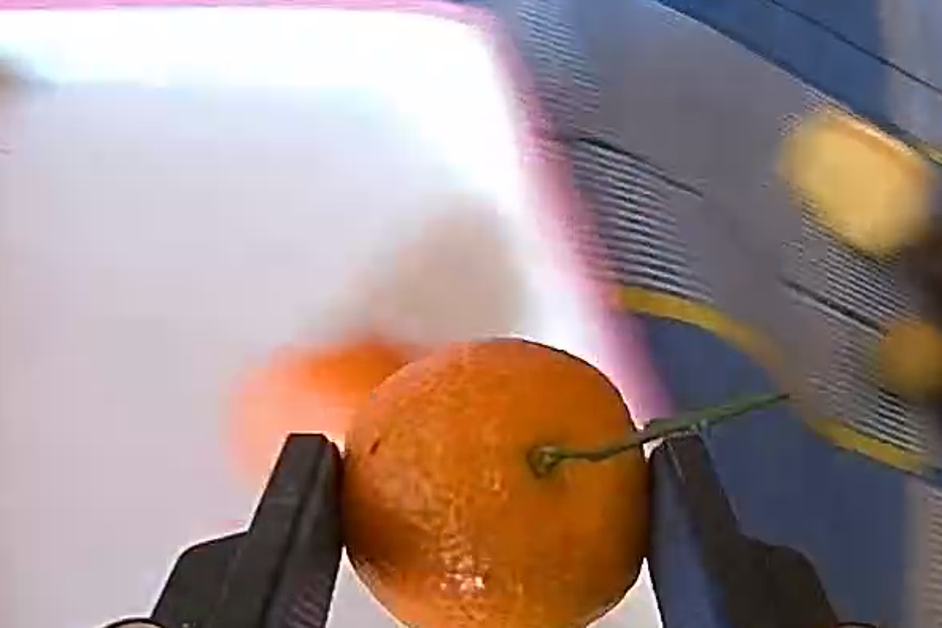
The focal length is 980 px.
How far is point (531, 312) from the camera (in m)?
0.234
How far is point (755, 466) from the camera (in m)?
0.233
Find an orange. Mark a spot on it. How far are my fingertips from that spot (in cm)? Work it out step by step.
Where the fingertips would meet: at (487, 458), depth ≈ 13.1 cm
Orange: at (493, 555), depth ≈ 9.3 cm
Forward = object depth − fingertip depth = 9.3 − 13.1 = -3.8 cm
Right of the fingertips ≈ 0.1 cm
Down from the fingertips ≈ 0.0 cm
Straight-line distance = √(forward² + right² + down²) = √((-3.8)² + 0.1² + 0.0²) = 3.8 cm
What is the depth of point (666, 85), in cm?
32.4
